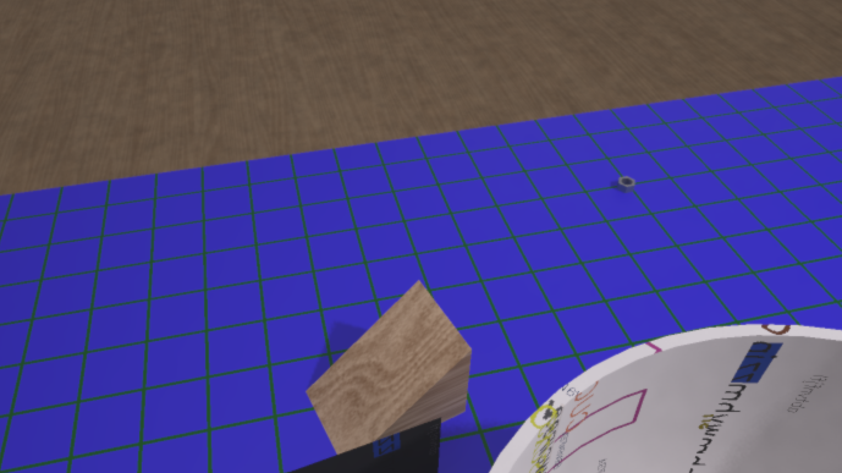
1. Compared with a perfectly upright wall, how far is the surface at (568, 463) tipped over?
5 deg
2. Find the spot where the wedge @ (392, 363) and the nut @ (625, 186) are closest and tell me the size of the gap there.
17 cm
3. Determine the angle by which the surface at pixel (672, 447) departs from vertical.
7 deg
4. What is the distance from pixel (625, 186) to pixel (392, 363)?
20 cm
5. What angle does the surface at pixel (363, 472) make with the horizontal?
90 deg
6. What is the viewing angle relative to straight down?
48 deg
